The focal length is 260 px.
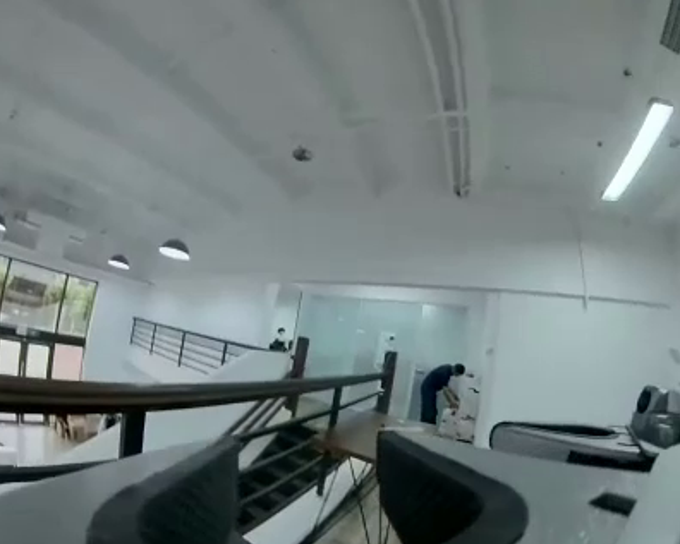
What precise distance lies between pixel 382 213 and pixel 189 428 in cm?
364.3

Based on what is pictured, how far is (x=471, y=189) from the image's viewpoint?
332.7cm

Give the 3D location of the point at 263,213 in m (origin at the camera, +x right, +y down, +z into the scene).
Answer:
(-1.438, -1.148, 4.833)

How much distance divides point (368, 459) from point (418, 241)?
2966 millimetres

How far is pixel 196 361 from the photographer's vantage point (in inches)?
178.33

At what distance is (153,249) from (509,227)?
7571mm

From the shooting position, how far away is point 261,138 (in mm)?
3197

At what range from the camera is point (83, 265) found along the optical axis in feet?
15.032

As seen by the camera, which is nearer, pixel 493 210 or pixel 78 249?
pixel 493 210

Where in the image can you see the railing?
(48, 390)

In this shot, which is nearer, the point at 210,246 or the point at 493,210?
the point at 493,210

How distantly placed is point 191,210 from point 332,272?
3131 mm

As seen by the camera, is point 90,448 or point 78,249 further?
point 78,249

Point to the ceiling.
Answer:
[270, 47]

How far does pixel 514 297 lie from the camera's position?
9.598 feet

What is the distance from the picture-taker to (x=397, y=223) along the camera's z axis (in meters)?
3.734

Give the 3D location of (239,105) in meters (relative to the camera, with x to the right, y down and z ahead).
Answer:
(-1.106, -2.000, 2.700)

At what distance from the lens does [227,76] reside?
232.2cm

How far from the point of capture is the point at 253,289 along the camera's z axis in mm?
4759
